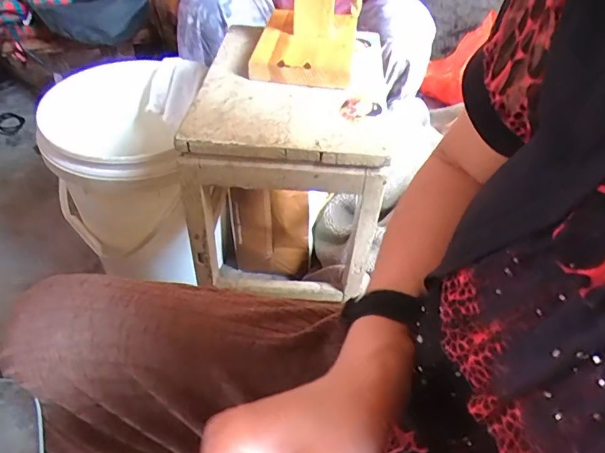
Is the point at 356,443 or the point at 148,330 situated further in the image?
the point at 148,330

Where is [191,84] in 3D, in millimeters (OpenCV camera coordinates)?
(-200, -257, 863)

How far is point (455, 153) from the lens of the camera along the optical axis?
13.66 inches

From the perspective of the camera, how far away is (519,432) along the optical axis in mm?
202

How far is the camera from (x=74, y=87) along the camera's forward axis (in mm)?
826

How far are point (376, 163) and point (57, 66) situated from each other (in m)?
0.837

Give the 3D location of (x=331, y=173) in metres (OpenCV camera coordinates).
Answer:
(0.035, -0.064, 0.575)

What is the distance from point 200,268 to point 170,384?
14.63 inches

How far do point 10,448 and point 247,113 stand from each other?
0.420m

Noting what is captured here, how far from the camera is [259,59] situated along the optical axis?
0.653 metres

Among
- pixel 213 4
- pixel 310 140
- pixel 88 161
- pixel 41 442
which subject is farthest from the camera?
pixel 213 4

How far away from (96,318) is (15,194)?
2.884 feet

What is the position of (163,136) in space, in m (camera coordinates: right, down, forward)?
(-0.285, -0.186, 0.977)

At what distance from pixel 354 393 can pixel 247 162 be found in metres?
0.380

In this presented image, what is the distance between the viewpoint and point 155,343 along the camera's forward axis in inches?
13.18

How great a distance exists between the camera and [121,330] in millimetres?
330

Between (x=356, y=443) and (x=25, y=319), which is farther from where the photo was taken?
(x=25, y=319)

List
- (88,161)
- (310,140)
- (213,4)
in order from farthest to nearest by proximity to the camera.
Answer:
(213,4)
(88,161)
(310,140)

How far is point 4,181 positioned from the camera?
106.8cm

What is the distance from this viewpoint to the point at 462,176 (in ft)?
1.094

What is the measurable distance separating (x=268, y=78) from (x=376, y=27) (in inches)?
12.68

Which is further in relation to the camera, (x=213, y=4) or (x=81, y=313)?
(x=213, y=4)

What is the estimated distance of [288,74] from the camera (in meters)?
0.643
